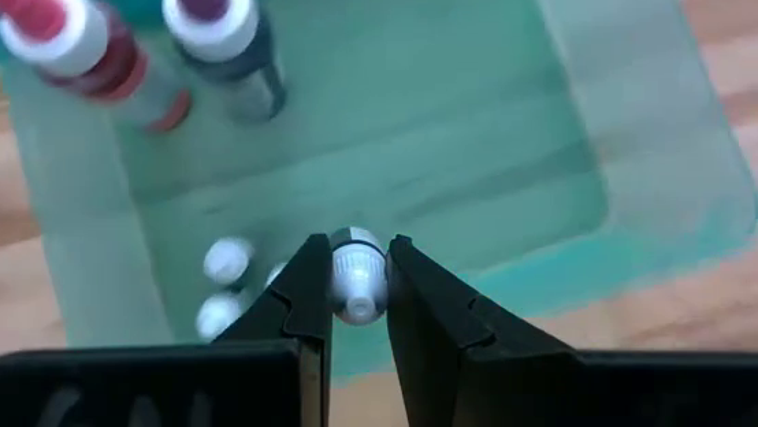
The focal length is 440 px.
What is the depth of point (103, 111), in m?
0.227
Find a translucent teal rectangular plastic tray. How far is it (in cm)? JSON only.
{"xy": [531, 112], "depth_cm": 22.9}
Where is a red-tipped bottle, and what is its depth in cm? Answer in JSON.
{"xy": [73, 51], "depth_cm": 13.5}
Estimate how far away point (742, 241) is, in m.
0.224
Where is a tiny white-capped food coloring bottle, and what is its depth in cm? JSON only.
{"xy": [355, 275], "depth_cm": 9.3}
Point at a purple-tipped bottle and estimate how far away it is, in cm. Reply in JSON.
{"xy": [220, 29], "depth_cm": 13.4}
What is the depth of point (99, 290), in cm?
22.0
